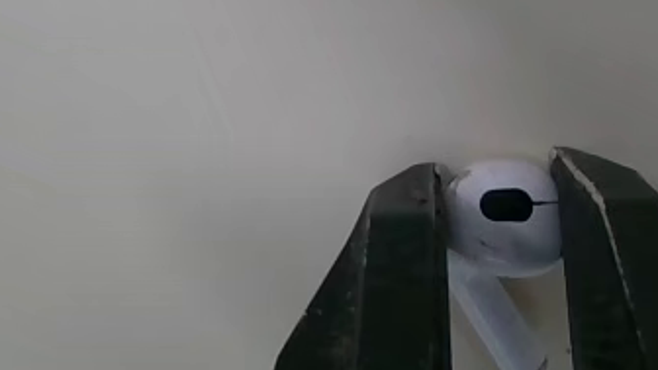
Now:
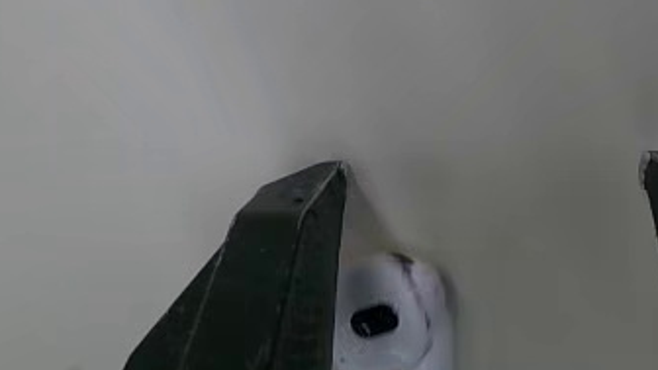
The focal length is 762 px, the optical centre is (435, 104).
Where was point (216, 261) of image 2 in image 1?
on the gripper
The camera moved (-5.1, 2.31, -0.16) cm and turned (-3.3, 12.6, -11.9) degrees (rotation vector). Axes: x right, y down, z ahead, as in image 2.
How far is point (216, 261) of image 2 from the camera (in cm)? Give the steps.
Match in image 1: it moves with the camera, so can't triangulate
Estimated depth ≈ 7.3 cm
